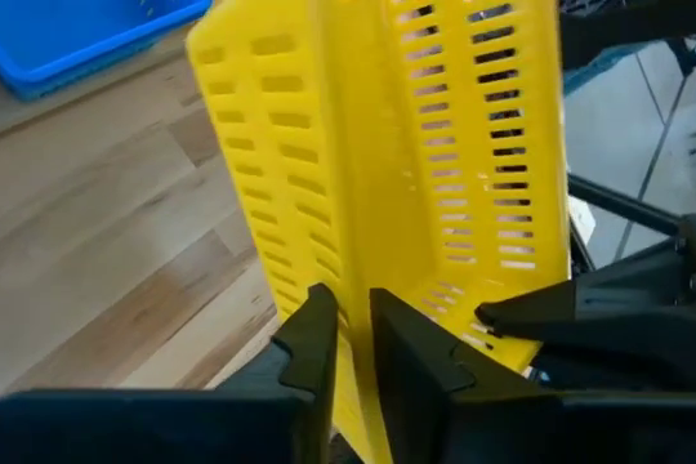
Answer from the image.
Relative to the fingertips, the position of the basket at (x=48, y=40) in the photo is higher.
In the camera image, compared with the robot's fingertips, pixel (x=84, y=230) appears higher.
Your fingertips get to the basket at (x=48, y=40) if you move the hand 19.2 cm left, 8.4 cm up and 20.4 cm forward.
